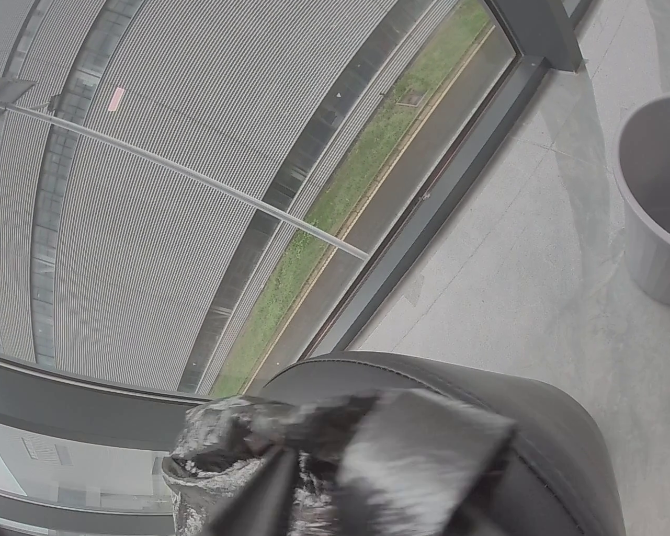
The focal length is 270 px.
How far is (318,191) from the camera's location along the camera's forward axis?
0.637 m

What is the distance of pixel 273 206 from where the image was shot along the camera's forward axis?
0.620 m

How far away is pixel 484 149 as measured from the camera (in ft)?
1.928

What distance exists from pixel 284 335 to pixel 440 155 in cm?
66.7

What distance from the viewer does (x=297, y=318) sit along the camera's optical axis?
761 millimetres

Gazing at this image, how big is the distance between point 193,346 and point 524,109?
1.110 metres

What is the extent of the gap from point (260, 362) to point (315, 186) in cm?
55.6

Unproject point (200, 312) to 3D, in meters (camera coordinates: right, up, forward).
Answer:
(-0.359, -0.113, 0.664)

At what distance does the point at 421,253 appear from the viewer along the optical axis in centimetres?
66.8

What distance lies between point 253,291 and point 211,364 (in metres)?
0.289

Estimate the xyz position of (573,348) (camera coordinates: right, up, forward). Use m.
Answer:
(0.402, -0.123, 0.344)

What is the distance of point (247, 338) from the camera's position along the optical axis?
29.25 inches

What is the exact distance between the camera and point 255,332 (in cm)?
74.4

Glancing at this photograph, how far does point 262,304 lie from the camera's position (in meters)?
0.706

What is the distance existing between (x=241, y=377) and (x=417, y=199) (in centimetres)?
75.4

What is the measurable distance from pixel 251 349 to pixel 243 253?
31.2 cm

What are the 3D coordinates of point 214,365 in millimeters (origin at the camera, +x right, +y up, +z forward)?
(-373, -291, 749)

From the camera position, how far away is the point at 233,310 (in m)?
0.687
